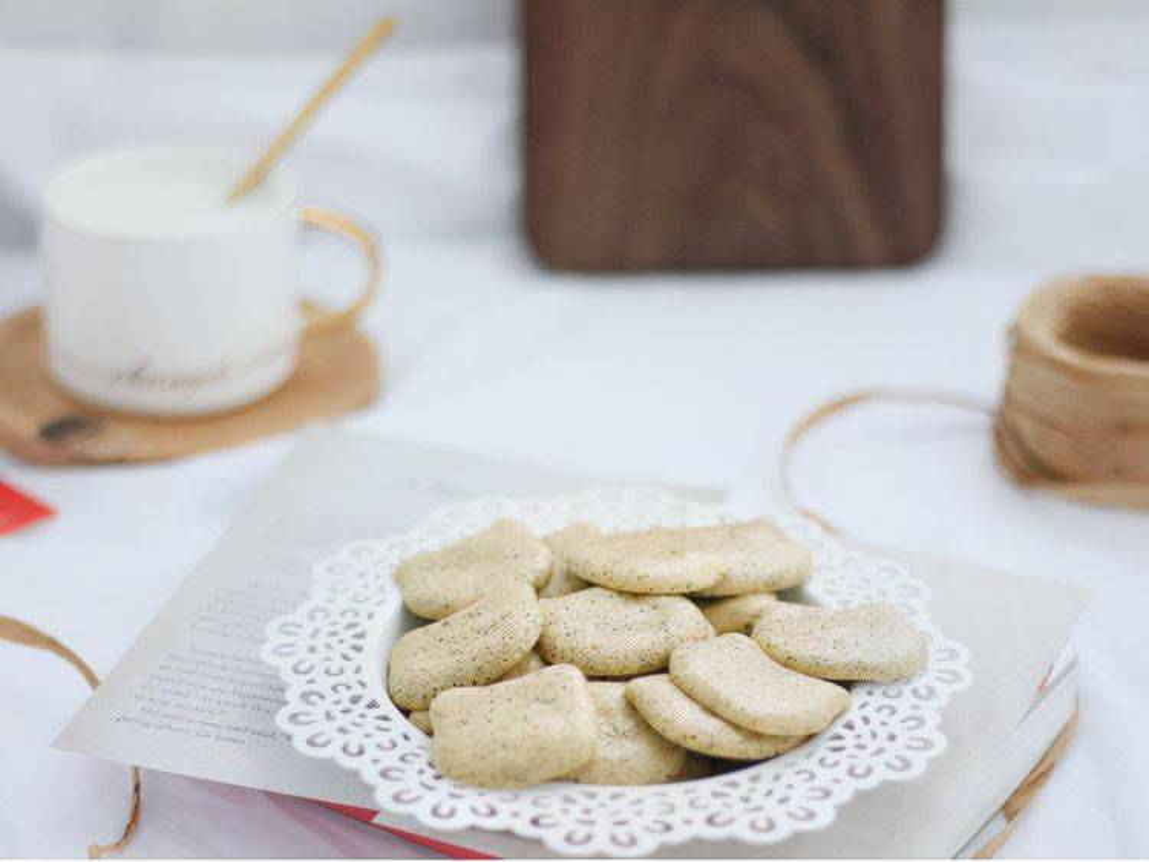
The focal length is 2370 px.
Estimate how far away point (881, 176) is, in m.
0.888
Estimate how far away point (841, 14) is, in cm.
86.0
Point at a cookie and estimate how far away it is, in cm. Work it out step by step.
Pixel: (754, 688)
Opposite edges: (671, 657), (835, 715)
Size in pixels = √((835 − 671)² + (715 − 657)²) = 174 px
Actual size ≈ 4.5 cm
Distance from the camera = focal length × actual size / size in pixels = 2370 × 4.5 / 174 = 61.3 cm
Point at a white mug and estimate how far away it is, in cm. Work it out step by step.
Pixel: (180, 282)
Opposite edges: (45, 273), (376, 291)
Size in pixels = √((376 − 45)² + (291 − 273)²) = 331 px
Actual size ≈ 11.0 cm
Distance from the camera = focal length × actual size / size in pixels = 2370 × 11.0 / 331 = 78.8 cm
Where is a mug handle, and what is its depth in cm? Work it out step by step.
Pixel: (373, 270)
Opposite edges: (342, 213), (343, 329)
Size in pixels = √((343 − 342)² + (329 − 213)²) = 116 px
Actual size ≈ 4.1 cm
Distance from the camera = focal length × actual size / size in pixels = 2370 × 4.1 / 116 = 83.8 cm
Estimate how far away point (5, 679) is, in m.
0.679
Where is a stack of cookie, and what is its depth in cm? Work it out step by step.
Pixel: (627, 653)
Opposite edges: (392, 662), (921, 643)
Size in pixels = √((921 − 392)² + (662 − 643)²) = 529 px
Actual size ≈ 13.9 cm
Distance from the camera = focal length × actual size / size in pixels = 2370 × 13.9 / 529 = 62.3 cm
